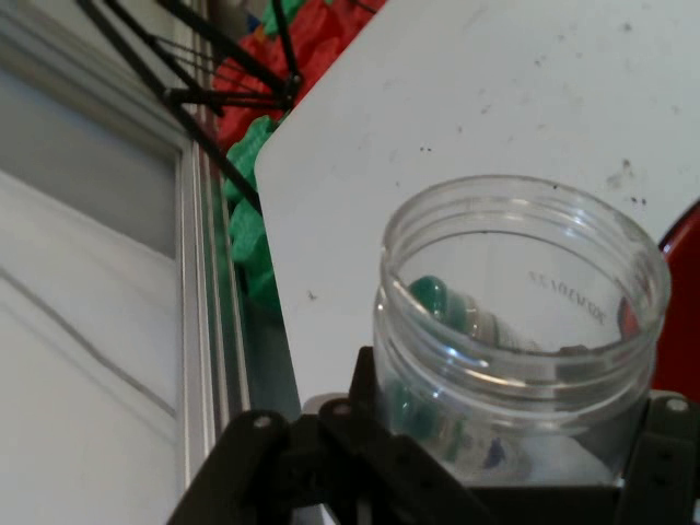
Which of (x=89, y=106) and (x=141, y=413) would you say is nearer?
(x=141, y=413)

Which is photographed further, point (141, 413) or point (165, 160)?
point (165, 160)

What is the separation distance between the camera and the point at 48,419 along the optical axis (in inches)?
24.55

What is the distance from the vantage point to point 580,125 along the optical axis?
439mm

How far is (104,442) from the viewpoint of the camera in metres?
0.649

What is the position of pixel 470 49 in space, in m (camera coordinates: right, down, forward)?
(0.104, -0.185, 0.573)

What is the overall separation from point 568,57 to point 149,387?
0.537 meters

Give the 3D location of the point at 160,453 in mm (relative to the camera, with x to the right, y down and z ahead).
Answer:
(-195, 196, 685)

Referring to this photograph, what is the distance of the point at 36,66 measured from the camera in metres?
0.974

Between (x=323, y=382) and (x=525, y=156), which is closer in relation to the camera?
(x=525, y=156)

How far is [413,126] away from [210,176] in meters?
0.505

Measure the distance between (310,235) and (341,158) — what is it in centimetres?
8.6

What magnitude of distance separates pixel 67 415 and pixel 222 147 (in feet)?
1.814

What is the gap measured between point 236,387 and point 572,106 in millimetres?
437

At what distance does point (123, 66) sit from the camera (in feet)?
3.883

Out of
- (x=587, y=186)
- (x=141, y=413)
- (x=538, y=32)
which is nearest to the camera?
(x=587, y=186)

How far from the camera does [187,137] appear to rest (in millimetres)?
1099

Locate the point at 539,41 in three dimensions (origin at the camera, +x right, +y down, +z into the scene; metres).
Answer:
(0.145, -0.171, 0.510)

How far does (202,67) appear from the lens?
1218mm

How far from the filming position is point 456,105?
552 millimetres

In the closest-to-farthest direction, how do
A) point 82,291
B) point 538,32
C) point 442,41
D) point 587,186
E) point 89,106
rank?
point 587,186, point 538,32, point 442,41, point 82,291, point 89,106

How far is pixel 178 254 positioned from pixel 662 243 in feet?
2.352

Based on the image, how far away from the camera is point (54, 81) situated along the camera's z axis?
990 mm
